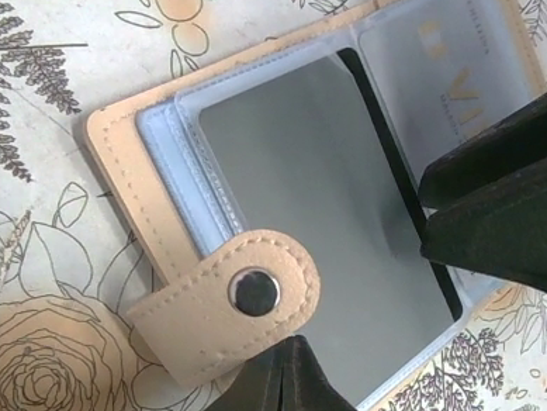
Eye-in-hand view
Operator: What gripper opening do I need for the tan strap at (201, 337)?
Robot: 2.2 cm
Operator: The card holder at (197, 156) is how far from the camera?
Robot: 13.9 cm
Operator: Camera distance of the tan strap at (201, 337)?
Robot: 12.2 cm
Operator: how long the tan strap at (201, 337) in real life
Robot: 3.7 cm
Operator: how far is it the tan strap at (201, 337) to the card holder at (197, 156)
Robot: 4.3 cm
